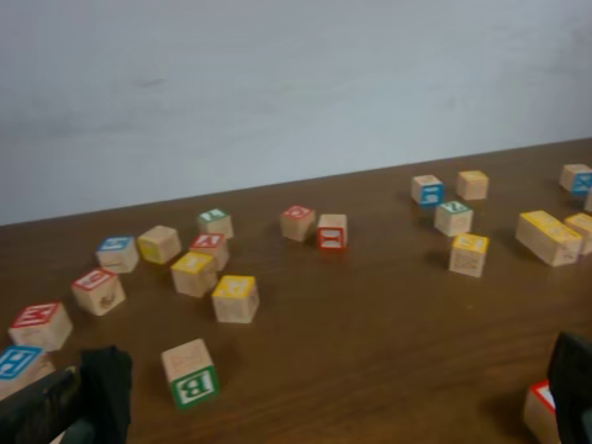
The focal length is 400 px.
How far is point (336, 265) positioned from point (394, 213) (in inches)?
5.50

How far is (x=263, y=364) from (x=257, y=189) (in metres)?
0.351

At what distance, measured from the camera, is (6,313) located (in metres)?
0.409

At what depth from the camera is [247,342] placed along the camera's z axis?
346 mm

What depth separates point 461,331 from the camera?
0.332 meters

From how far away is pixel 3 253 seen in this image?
1.693 ft

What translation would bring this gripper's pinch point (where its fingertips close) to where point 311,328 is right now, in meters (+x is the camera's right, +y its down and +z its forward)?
(0.007, 0.060, 0.259)

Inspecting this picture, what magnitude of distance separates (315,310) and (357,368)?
0.256 feet

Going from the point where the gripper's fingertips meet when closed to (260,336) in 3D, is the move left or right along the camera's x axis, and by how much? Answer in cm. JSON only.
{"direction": "left", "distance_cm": 3.7}

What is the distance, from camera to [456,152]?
684mm

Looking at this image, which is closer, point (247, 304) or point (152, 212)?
point (247, 304)

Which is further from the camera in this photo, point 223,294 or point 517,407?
point 223,294

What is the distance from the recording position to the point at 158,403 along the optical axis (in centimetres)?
29.9

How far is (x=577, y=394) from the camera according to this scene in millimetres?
77

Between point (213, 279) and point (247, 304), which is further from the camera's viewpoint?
point (213, 279)

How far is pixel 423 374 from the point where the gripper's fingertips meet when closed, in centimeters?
23.6

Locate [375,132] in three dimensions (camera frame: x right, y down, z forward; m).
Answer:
(0.128, -0.144, 0.636)

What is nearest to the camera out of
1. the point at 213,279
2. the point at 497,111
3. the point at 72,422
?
the point at 72,422

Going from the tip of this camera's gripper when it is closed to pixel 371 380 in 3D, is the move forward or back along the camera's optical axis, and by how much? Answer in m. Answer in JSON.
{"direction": "forward", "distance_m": 0.203}

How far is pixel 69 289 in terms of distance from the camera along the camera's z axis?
1.437 feet

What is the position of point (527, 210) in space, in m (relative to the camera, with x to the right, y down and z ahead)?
(0.305, -0.016, 0.504)

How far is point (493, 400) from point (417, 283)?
0.141 metres

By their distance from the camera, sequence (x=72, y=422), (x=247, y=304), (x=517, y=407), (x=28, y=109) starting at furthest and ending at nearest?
(x=28, y=109) → (x=247, y=304) → (x=517, y=407) → (x=72, y=422)

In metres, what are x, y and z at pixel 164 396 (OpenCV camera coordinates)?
(-0.097, 0.130, 0.304)

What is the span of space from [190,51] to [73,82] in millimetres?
150

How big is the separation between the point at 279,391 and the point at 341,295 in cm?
12.0

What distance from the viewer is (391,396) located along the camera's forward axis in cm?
28.4
